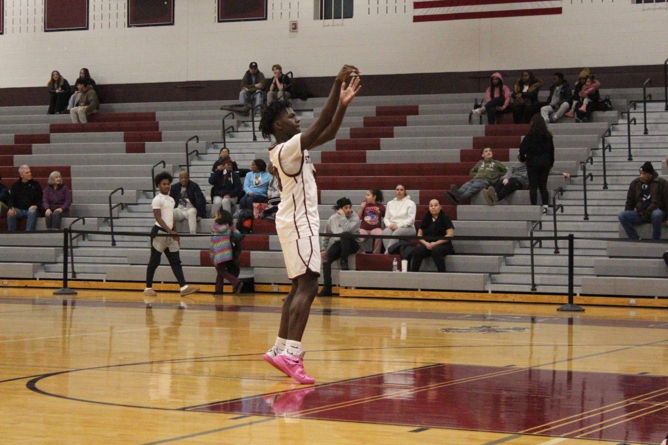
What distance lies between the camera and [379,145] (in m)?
19.2

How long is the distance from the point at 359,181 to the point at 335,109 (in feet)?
37.4

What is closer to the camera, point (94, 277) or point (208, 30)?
point (94, 277)

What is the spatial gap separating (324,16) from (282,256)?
28.0 ft

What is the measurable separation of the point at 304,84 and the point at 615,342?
14525 millimetres

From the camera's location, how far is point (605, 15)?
65.6ft

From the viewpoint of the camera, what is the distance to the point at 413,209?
15453 millimetres

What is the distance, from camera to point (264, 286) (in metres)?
15.9

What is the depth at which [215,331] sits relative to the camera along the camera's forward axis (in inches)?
386

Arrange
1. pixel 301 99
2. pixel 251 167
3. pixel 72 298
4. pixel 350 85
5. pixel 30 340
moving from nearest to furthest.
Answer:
1. pixel 350 85
2. pixel 30 340
3. pixel 72 298
4. pixel 251 167
5. pixel 301 99

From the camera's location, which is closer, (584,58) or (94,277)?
(94,277)

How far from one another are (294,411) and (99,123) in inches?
727

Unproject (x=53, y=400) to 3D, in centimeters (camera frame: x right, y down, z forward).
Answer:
(-163, 103, 558)

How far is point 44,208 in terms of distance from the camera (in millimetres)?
18625

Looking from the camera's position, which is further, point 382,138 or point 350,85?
point 382,138

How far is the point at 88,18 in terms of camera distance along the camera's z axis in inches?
975

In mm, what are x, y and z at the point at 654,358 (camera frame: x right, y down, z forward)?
(2576, 1095, 7711)

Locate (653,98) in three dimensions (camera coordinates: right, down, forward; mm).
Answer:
(6395, -2477, 19172)

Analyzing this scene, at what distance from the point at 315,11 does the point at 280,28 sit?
957mm

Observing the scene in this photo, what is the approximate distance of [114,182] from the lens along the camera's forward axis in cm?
1961

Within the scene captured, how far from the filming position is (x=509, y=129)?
18484 millimetres

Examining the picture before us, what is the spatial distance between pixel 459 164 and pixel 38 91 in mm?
12787

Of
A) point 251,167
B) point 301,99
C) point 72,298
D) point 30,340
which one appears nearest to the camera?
point 30,340
